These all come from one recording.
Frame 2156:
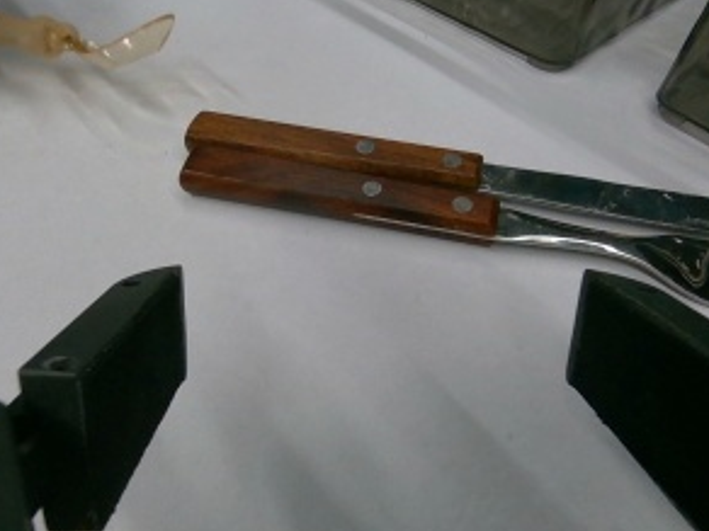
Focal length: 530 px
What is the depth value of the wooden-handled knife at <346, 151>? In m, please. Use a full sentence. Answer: From the lens, the wooden-handled knife at <346, 151> is about 0.165 metres away.
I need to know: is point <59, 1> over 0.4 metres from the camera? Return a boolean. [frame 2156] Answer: false
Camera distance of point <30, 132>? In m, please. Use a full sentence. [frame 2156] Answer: Along the camera's viewing axis, point <30, 132> is 0.189 metres out.
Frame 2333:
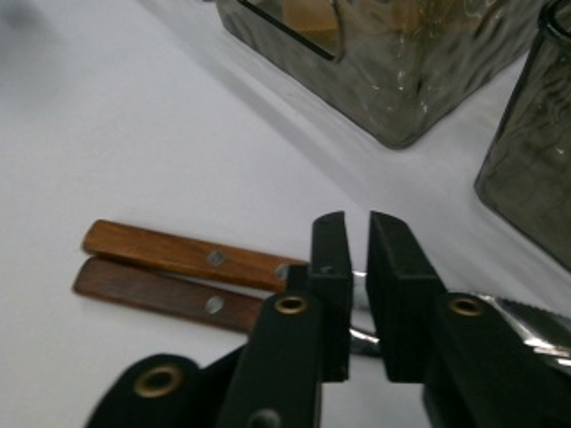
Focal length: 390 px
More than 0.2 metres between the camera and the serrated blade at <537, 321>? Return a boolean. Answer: false
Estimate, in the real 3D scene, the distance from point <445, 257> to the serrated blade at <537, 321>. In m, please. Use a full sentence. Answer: The direct distance between point <445, 257> and the serrated blade at <537, 321> works out to 0.037 metres.
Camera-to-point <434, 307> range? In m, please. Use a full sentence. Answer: Point <434, 307> appears at a camera distance of 0.066 metres.
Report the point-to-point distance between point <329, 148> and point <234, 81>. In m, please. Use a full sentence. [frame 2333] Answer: A straight line from point <329, 148> to point <234, 81> would be 0.074 metres long.
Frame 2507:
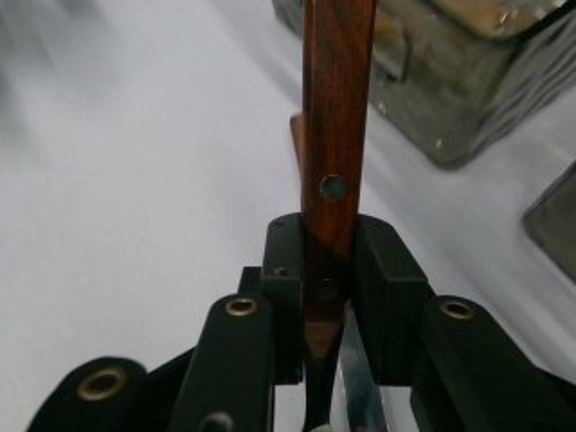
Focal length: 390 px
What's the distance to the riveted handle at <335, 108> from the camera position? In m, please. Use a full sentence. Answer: The distance from the camera to the riveted handle at <335, 108> is 0.080 metres.
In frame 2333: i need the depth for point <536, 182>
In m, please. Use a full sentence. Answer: The range from the camera to point <536, 182> is 0.121 metres.
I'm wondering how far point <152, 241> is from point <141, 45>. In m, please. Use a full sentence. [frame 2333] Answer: A string stretched from point <141, 45> to point <152, 241> would measure 0.150 metres.
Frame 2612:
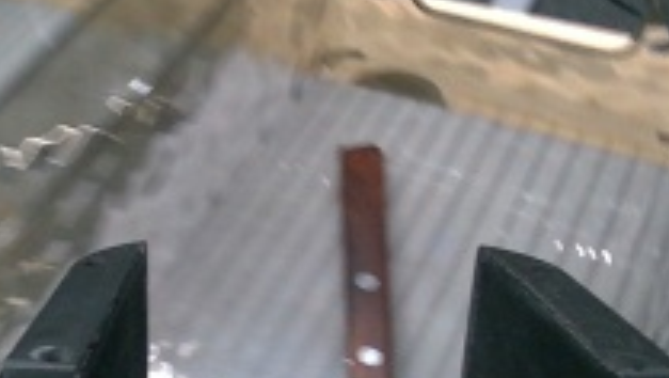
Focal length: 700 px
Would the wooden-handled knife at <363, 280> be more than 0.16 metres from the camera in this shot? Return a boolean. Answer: true
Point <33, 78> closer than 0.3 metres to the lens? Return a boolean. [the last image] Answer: true
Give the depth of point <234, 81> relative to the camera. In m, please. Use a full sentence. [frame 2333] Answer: The estimated depth of point <234, 81> from the camera is 0.215 metres.
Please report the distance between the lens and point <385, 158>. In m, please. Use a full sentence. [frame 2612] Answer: Point <385, 158> is at a depth of 0.279 metres.
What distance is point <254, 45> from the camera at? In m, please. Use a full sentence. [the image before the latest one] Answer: The camera is separated from point <254, 45> by 0.230 metres.
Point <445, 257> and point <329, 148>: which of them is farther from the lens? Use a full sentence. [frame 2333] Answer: Between point <445, 257> and point <329, 148>, the one lying at greater depth is point <329, 148>.
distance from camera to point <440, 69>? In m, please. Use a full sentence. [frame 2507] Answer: Relative to the camera, point <440, 69> sits at a depth of 0.137 metres.
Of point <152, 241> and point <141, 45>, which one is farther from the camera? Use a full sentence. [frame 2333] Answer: Of the pair point <141, 45> and point <152, 241>, the one farther out is point <141, 45>.
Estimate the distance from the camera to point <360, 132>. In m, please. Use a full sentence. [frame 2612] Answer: The depth at point <360, 132> is 0.289 metres.
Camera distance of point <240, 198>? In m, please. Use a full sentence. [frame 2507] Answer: Seen from the camera, point <240, 198> lies at a depth of 0.191 metres.
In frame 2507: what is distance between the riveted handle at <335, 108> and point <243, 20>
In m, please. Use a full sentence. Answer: The 3D distance between the riveted handle at <335, 108> and point <243, 20> comes to 0.192 metres.
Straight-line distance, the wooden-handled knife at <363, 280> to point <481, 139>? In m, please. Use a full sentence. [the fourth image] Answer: A straight line from the wooden-handled knife at <363, 280> to point <481, 139> would be 0.087 metres long.
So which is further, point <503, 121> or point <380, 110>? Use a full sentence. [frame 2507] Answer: Between point <503, 121> and point <380, 110>, the greater distance from the camera belongs to point <380, 110>.
